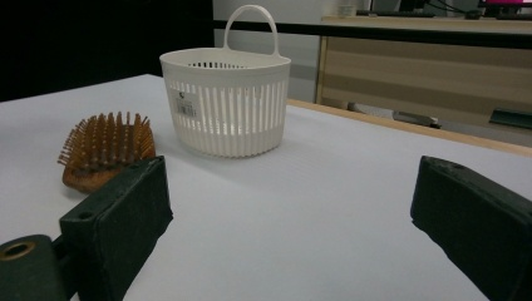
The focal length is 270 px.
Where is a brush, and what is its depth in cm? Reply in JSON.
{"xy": [103, 153], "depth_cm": 25.3}
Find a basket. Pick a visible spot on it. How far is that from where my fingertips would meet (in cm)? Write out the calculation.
Where the fingertips would meet: at (287, 166), depth ~ 11.2 cm
Basket: at (226, 107), depth ~ 27.9 cm
Ahead = object depth - fingertip depth = 27.9 - 11.2 = 16.7 cm
Right of the fingertips ~ -4.9 cm
Down from the fingertips ~ -5.0 cm
Straight-line distance = sqrt(ahead**2 + right**2 + down**2) = sqrt(16.7**2 + (-4.9)**2 + (-5.0)**2) = 18.1 cm
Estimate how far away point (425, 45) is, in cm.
117.9
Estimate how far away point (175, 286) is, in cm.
16.7
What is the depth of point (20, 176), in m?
0.271
